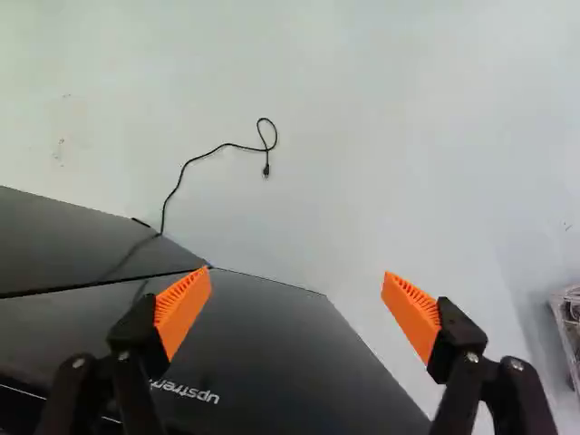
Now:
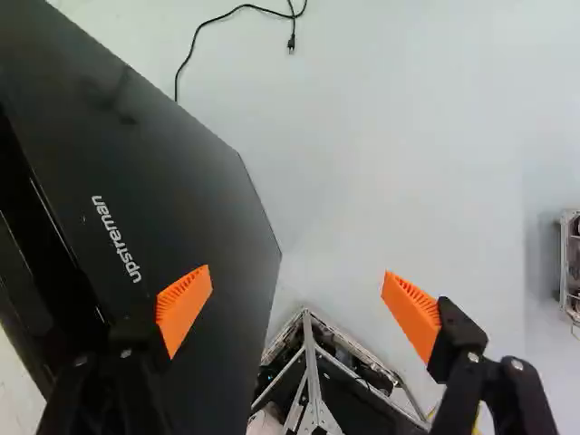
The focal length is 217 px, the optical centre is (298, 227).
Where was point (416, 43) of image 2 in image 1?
[373, 161]
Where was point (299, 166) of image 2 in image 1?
[281, 276]
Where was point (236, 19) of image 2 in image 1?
[218, 156]
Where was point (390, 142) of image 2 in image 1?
[365, 246]
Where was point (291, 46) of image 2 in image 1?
[266, 173]
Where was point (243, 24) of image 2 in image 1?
[223, 160]
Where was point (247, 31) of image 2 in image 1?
[228, 164]
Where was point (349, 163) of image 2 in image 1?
[329, 269]
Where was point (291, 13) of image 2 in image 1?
[264, 147]
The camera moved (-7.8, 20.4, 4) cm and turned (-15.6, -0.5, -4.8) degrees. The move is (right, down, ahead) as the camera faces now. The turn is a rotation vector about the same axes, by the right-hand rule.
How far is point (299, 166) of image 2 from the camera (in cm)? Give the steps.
Match in image 1: (281, 276)
Lens distortion: small
Without the rotation = (281, 276) rotated by (15.6, 0.5, 4.8) degrees = (282, 215)
Parallax in y = 215 − 166 = 49 px
Pixels from centre = 215 − 227 = -12 px
Depth = (focal length × move down − pixels from centre × move ahead) / parallax = (217 × 20.4 − (-12) × 4) / 49 = (4426.8 − (-48)) / 49 = 4474.8 / 49 = 91.3 cm
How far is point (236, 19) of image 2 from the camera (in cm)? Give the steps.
Match in image 1: (218, 156)
Lens distortion: too large to triangulate
Estimated depth ≈ 83.0 cm
